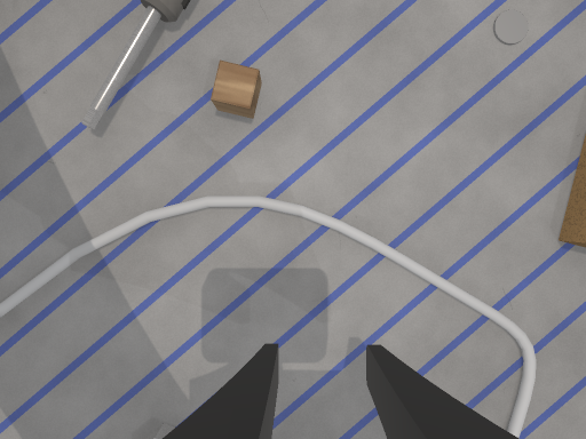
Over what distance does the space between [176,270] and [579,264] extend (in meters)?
0.23

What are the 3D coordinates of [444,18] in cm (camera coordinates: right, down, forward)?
(8.5, -11.3, 20.2)

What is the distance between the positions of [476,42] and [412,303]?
5.97 inches

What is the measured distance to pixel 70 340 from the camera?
0.658 feet

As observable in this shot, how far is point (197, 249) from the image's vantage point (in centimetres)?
20.1

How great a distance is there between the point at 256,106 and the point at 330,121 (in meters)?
0.04

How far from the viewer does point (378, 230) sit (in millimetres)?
203

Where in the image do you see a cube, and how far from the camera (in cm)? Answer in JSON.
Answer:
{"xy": [236, 89], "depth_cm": 18.0}

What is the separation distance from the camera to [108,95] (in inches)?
7.31

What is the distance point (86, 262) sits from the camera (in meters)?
0.20

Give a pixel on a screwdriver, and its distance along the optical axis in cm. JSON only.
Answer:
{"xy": [131, 53], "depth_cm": 18.5}

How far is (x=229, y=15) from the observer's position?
0.20m

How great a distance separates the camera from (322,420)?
0.20m

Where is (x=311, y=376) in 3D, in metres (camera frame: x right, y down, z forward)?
(0.011, 0.089, 0.203)

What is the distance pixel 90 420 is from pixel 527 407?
243mm

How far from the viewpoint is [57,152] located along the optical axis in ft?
0.66
